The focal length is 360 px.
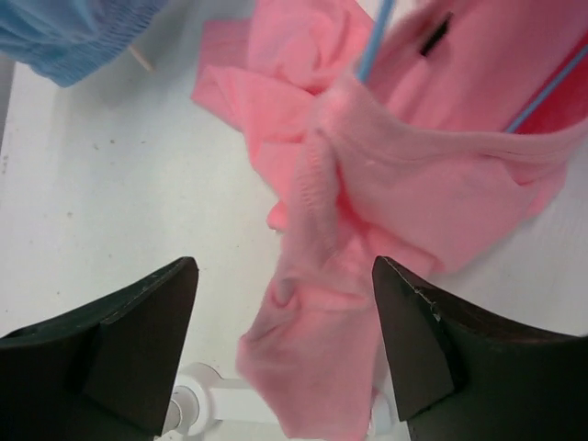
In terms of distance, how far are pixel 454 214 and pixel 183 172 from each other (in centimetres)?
26.5

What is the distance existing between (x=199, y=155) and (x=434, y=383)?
316mm

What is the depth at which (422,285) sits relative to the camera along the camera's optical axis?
106mm

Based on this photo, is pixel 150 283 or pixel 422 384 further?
pixel 150 283

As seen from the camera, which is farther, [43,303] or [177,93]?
[43,303]

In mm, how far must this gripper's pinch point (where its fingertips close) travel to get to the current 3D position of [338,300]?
48

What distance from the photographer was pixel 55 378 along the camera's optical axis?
6.5cm

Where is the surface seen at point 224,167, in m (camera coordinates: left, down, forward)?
(0.068, -0.055, 0.342)

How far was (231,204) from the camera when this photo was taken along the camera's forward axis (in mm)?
338

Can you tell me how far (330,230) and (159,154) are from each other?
10.96 inches

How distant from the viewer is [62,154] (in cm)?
43.4

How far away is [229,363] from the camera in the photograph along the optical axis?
1.108 feet

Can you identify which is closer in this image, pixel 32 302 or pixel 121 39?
pixel 121 39

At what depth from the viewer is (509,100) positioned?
184mm

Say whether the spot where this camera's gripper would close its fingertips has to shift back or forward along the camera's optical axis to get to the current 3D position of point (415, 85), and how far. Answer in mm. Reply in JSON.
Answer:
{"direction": "forward", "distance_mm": 32}

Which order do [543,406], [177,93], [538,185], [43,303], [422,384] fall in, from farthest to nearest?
[43,303] > [177,93] > [538,185] > [422,384] > [543,406]

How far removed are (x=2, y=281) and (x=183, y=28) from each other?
41.2cm

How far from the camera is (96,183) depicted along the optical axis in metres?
0.410

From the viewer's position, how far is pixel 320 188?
0.474 ft

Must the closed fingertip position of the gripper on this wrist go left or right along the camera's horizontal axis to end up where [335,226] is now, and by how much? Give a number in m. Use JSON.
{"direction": "right", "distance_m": 0.023}

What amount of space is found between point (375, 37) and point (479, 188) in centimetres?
10.4

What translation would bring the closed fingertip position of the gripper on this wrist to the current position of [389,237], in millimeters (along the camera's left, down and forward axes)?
(-55, -10, 43)

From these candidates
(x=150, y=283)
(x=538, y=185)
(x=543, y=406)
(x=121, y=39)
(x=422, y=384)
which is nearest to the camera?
(x=543, y=406)

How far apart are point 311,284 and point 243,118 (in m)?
0.193

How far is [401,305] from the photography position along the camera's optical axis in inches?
4.33

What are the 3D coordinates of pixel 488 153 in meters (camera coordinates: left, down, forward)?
(-0.094, -0.035, 0.174)

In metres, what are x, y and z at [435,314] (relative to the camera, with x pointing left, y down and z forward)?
(-0.033, 0.021, 0.085)
